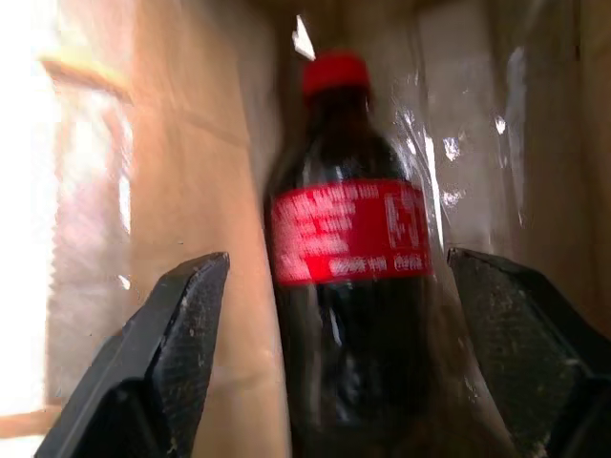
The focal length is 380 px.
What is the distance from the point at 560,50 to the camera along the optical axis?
139 millimetres

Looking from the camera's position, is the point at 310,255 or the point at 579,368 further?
the point at 310,255

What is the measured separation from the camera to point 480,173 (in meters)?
0.15

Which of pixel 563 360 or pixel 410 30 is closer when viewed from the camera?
pixel 563 360

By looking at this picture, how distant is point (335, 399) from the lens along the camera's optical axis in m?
0.12

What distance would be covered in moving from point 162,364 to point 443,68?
160 mm

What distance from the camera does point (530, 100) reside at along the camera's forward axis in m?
0.14

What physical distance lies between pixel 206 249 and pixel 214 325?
34 millimetres

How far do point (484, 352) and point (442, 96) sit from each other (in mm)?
116

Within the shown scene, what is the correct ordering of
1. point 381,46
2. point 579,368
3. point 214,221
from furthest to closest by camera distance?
point 381,46 → point 214,221 → point 579,368

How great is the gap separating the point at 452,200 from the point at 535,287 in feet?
0.28

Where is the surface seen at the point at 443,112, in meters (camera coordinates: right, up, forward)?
(0.061, 0.050, 0.161)

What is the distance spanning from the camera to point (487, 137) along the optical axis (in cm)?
15.2

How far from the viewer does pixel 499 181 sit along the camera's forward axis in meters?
0.15

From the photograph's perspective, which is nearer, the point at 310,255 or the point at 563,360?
the point at 563,360

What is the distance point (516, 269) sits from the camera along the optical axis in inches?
3.11

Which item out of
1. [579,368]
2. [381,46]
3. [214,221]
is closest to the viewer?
[579,368]

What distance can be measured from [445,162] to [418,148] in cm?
1.3

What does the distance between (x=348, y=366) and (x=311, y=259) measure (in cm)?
3.6

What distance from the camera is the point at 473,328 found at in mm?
94

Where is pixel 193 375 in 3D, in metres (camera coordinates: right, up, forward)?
(-0.022, -0.029, 0.075)

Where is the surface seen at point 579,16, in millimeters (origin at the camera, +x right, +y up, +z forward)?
(100, 77, 135)

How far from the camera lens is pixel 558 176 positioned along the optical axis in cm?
13.8
